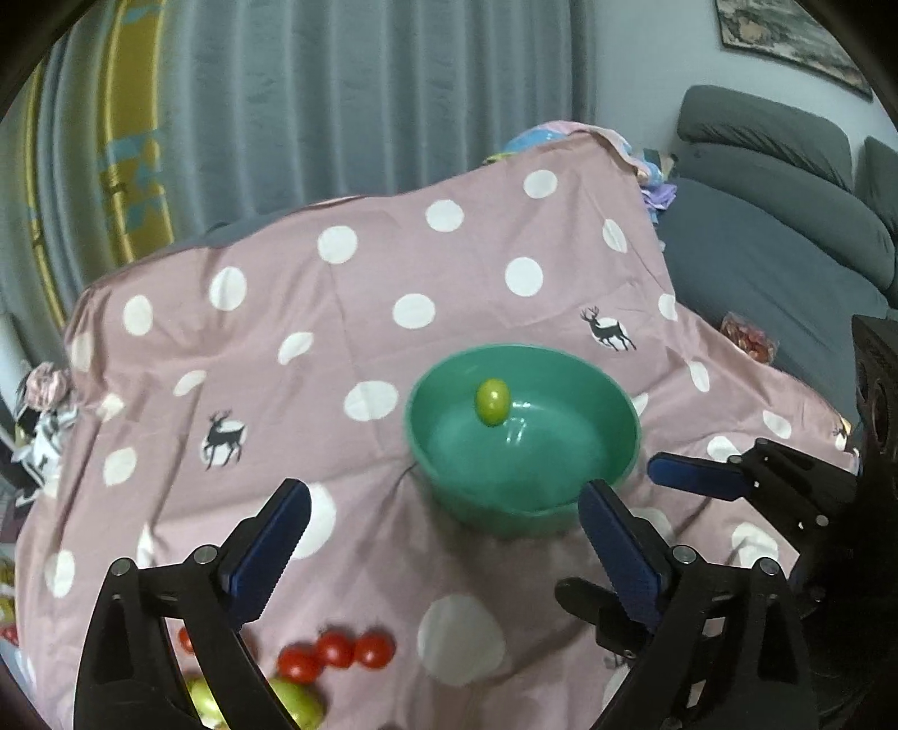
Measured across, the green fruit at pixel (494, 398) comes to 0.038 m.
Between the red tomato at pixel (375, 649) and the green bowl, the one that lies farther from the camera is the green bowl.
The image puts the green fruit at pixel (494, 398) at a depth of 0.354 m.
